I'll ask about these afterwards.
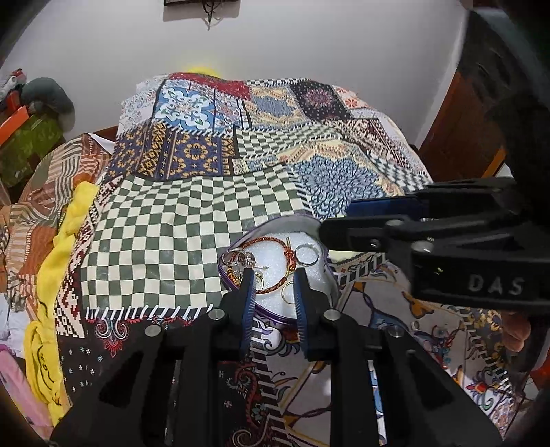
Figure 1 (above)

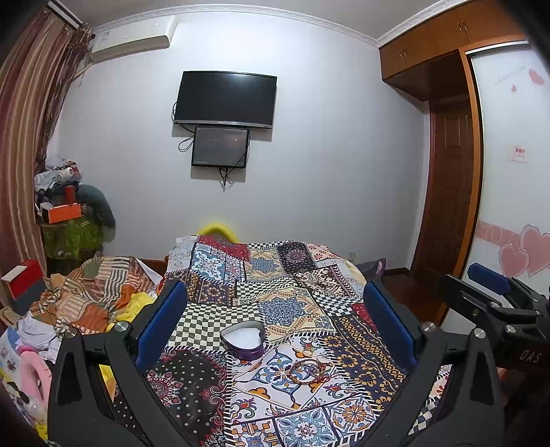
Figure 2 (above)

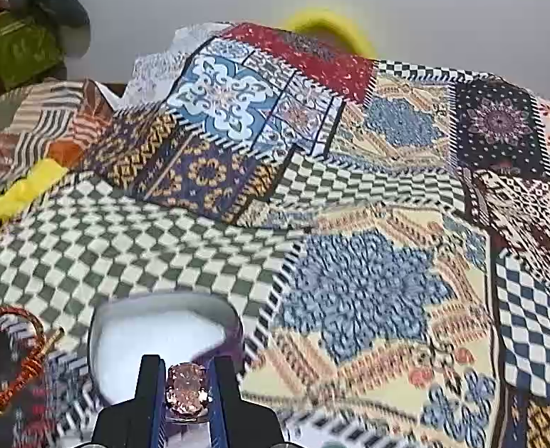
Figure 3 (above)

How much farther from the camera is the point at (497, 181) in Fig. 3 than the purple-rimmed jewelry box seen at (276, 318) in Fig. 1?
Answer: 39.1cm
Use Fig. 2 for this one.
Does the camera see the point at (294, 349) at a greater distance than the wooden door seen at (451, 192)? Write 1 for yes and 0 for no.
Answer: 0
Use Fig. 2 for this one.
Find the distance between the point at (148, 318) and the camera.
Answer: 7.3cm
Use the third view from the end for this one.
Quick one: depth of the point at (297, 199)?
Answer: 24.4cm
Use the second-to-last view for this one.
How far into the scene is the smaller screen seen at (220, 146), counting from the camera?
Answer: 137.8cm
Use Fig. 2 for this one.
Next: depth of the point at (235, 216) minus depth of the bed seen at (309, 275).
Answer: 73.7cm
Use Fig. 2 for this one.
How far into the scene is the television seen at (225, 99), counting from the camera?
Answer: 130.2cm
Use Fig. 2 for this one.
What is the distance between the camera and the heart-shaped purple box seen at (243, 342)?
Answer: 38.4cm
